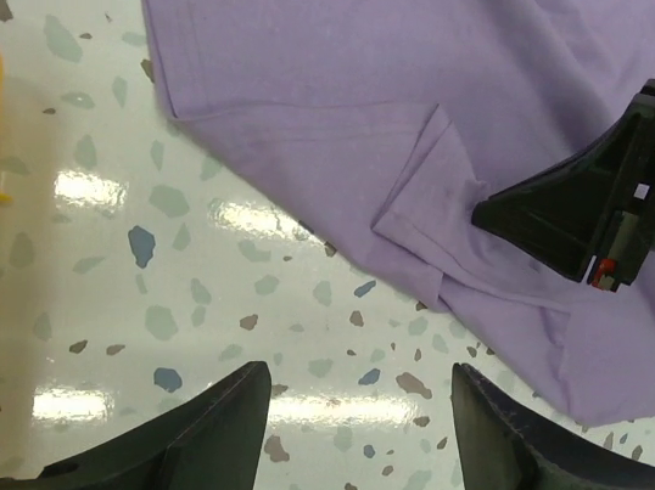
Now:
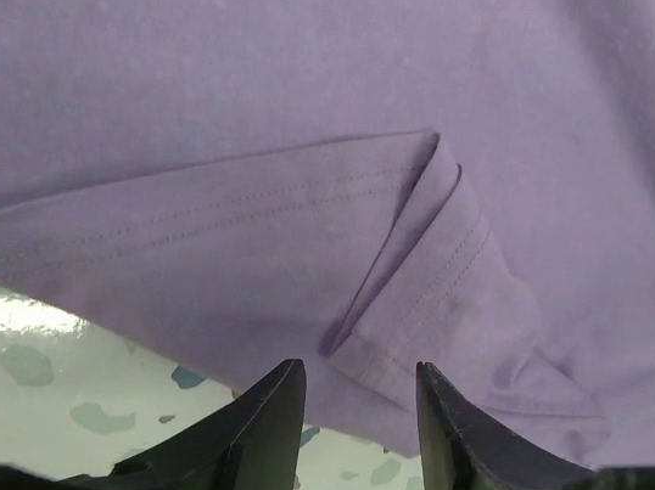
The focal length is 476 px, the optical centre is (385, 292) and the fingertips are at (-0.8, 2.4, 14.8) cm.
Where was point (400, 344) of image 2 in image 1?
[417, 216]
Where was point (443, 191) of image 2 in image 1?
[440, 131]
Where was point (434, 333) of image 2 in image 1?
[437, 209]
